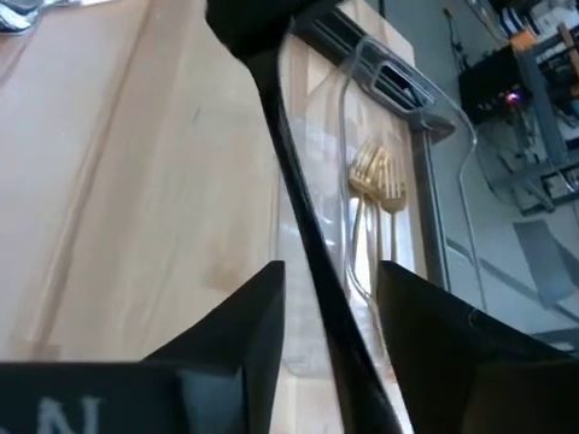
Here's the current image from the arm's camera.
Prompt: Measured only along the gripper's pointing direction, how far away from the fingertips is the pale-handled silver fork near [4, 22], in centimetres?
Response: The gripper's remaining advance to be level with the pale-handled silver fork near [4, 22] is 15.5 centimetres.

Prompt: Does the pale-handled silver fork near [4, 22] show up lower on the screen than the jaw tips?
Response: No.

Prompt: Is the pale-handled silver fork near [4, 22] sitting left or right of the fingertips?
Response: To reach the pale-handled silver fork near [4, 22], the hand has to go left.

